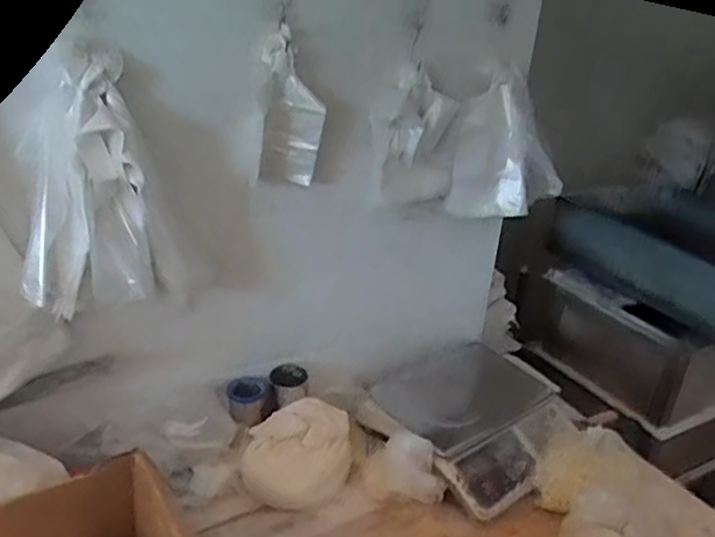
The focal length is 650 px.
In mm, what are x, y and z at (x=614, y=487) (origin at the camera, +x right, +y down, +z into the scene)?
(426, 364, 1075)

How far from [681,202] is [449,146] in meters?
1.365

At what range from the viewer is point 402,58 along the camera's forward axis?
109.1cm

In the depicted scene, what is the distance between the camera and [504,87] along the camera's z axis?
1.163 metres

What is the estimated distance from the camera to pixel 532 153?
1166 mm

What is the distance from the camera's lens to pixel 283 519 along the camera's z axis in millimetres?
1068

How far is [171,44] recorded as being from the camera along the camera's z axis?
1030 mm

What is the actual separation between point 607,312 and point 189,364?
1.124 metres

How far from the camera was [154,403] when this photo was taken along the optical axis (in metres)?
1.072

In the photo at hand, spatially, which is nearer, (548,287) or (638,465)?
(638,465)

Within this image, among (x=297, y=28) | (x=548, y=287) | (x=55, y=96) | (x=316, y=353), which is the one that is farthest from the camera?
(x=548, y=287)

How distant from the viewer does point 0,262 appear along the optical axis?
0.832 m

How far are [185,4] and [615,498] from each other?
1039mm

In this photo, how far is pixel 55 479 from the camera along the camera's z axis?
35.61 inches

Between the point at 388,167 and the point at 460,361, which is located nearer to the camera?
the point at 388,167

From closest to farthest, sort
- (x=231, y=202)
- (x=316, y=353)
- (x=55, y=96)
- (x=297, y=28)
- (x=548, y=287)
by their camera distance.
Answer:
1. (x=55, y=96)
2. (x=297, y=28)
3. (x=231, y=202)
4. (x=316, y=353)
5. (x=548, y=287)

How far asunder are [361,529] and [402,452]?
14.4 cm

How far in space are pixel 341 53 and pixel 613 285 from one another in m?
1.022

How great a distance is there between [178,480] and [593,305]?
114.2 centimetres

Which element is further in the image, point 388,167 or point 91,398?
point 388,167

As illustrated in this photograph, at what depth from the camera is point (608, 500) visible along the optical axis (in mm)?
1048

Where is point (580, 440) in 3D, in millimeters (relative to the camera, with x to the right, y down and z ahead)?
(390, 300, 1130)

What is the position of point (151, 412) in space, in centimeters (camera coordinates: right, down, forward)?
(-34.1, 23.8, 107.3)
